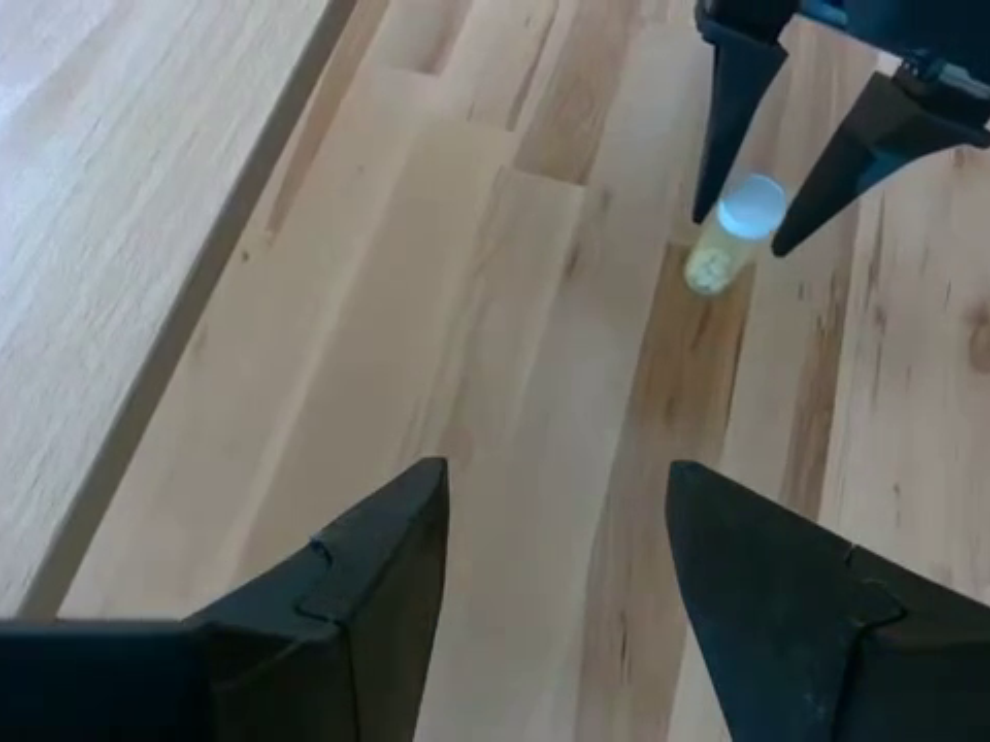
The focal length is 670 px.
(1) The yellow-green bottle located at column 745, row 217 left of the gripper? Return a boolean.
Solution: False
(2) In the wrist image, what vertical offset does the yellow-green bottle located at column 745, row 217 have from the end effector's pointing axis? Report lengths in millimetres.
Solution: up by 25
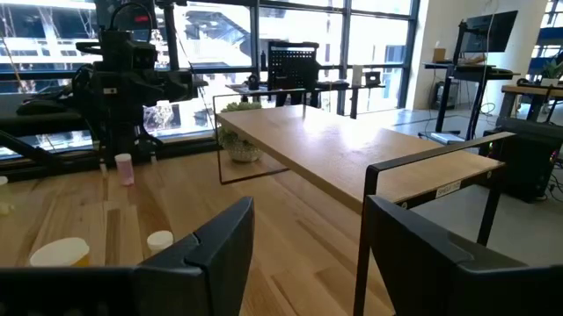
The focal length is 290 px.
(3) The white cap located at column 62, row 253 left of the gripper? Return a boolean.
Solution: True
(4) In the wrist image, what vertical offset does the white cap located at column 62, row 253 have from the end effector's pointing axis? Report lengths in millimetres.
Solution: down by 132
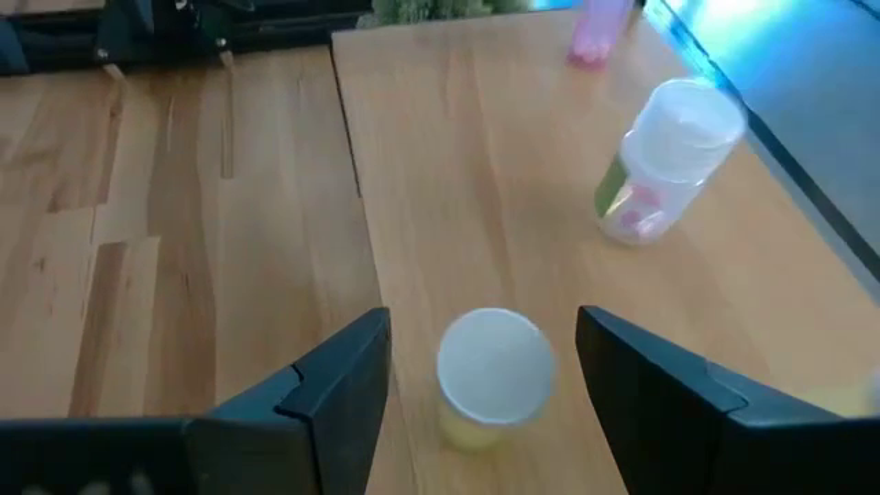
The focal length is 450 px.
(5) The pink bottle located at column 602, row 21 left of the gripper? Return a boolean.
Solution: False
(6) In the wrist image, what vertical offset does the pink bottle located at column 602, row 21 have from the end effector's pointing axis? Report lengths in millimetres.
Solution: up by 86
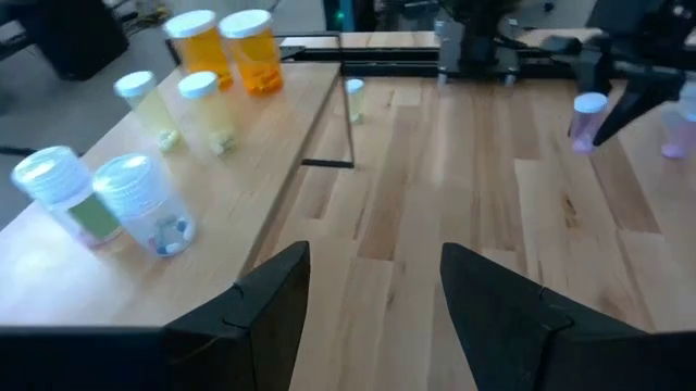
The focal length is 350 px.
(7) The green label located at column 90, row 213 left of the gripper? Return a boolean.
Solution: True
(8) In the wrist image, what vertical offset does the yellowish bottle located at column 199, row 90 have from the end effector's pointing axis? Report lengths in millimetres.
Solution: up by 43
